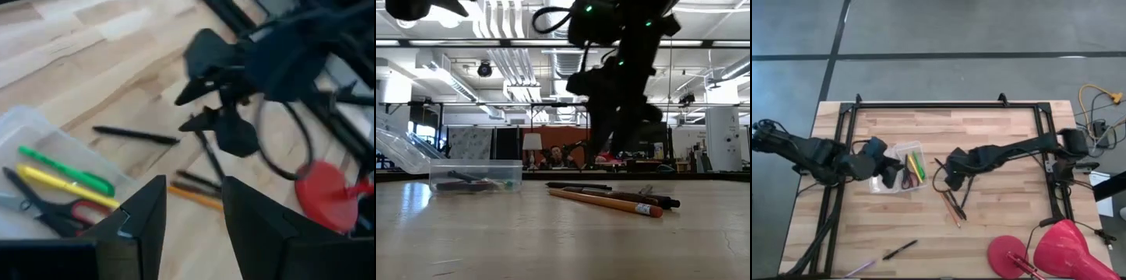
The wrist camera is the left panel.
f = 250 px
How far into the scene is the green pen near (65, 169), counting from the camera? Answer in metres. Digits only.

0.33

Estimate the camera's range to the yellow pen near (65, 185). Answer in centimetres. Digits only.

32

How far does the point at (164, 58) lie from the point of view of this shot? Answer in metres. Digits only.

0.51

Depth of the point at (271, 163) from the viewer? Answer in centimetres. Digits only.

52

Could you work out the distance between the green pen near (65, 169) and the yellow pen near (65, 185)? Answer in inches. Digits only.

1

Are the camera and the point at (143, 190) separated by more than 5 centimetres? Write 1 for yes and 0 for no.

1

